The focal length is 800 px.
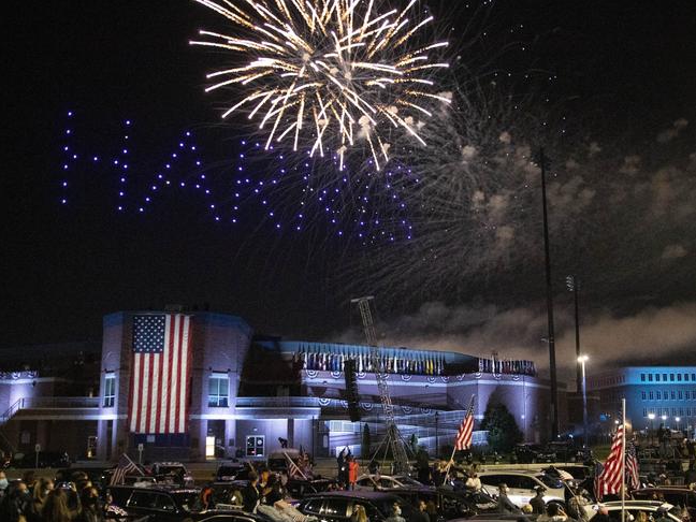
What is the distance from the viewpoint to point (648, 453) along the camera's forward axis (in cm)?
3906

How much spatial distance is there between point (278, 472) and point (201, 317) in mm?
23787

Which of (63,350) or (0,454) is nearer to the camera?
(0,454)

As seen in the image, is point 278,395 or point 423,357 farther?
point 423,357

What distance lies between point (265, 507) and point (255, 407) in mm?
38790

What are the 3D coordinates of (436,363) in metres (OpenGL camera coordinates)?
(8.04, -9.32, -73.00)

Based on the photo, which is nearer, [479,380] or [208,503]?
[208,503]

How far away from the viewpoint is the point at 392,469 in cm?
3640

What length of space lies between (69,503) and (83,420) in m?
44.4

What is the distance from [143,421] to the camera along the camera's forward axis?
49249 mm

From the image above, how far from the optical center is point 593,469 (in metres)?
26.9

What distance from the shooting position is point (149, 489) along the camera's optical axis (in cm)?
1891

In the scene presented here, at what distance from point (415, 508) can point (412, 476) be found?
1754cm

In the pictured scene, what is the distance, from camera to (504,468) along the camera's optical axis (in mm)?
34467

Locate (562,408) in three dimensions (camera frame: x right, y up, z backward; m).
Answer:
(20.80, -14.35, -78.12)

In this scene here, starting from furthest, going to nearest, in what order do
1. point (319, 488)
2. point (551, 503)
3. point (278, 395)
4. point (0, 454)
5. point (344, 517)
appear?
point (278, 395), point (0, 454), point (319, 488), point (344, 517), point (551, 503)

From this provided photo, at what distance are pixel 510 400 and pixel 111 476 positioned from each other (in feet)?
144

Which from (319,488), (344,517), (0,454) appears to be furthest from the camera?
(0,454)

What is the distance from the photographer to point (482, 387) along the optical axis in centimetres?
6519

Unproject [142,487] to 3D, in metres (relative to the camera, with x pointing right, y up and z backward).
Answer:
(-4.87, -5.36, -19.06)

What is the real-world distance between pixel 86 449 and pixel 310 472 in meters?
28.4

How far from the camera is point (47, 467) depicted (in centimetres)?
4378

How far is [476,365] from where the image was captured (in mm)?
73998
